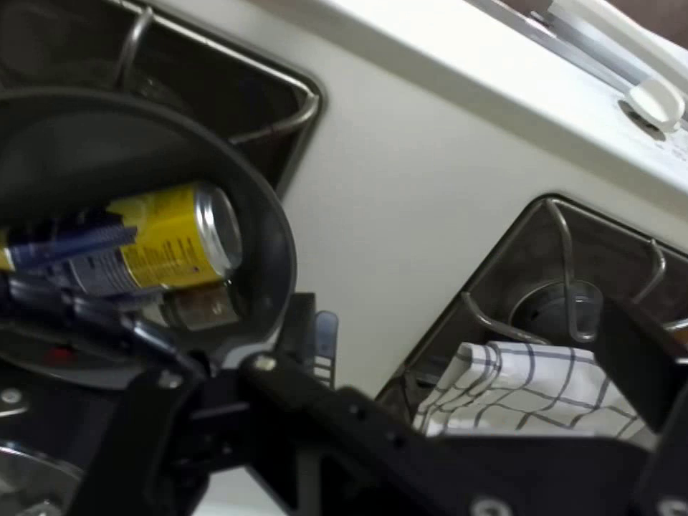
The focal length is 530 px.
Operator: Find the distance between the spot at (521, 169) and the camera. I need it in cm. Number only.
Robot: 36.7
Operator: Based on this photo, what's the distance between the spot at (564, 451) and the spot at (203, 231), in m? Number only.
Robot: 0.216
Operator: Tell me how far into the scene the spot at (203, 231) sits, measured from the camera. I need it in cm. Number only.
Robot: 27.1
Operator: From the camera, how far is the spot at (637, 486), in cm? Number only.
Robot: 7.3
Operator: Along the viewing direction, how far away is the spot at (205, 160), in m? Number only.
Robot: 0.278
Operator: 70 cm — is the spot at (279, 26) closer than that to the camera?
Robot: yes
